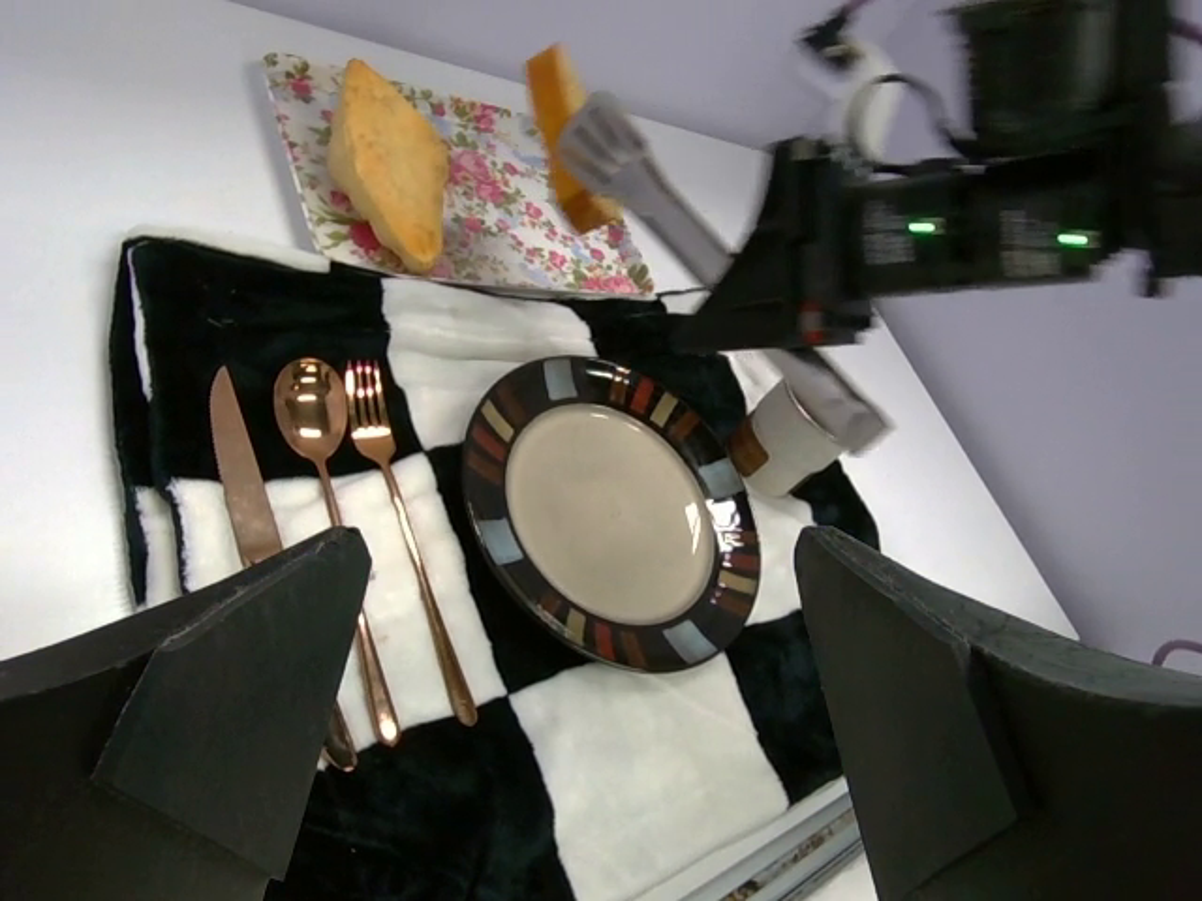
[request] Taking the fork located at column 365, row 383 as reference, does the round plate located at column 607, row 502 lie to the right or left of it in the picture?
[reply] right
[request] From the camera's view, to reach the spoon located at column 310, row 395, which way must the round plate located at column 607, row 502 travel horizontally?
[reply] left
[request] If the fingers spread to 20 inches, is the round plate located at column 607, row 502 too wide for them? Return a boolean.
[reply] false
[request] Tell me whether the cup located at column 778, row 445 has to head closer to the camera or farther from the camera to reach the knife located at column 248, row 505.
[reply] closer
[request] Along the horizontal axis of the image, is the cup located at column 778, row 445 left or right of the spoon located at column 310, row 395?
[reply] right
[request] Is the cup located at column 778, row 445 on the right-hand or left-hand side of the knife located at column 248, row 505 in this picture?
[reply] right
